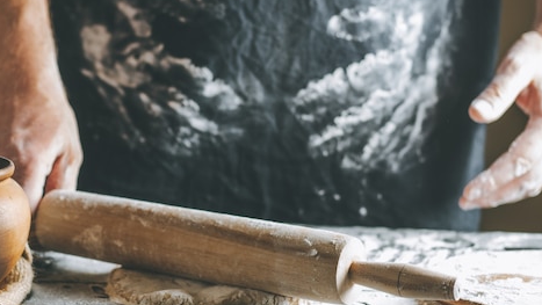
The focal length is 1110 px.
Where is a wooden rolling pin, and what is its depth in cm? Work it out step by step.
Pixel: (226, 249)
Opposite edges: (35, 218), (456, 291)
Apparent size = sqrt((456 - 35)**2 + (291 - 218)**2) = 427 px
Physical size ~ 34.8 cm
Depth = focal length * physical size / apparent size = 1110 * 34.8 / 427 = 90.5 cm
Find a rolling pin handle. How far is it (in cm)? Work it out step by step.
Pixel: (404, 281)
Opposite edges: (349, 270), (457, 290)
Apparent size = sqrt((457 - 349)**2 + (290 - 270)**2) = 110 px
Physical size ~ 8.2 cm
Depth = focal length * physical size / apparent size = 1110 * 8.2 / 110 = 82.7 cm
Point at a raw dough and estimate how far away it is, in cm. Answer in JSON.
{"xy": [189, 296], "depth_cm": 89.3}
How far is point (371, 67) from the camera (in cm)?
121.4
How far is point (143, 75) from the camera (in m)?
1.211
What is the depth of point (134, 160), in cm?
123.3
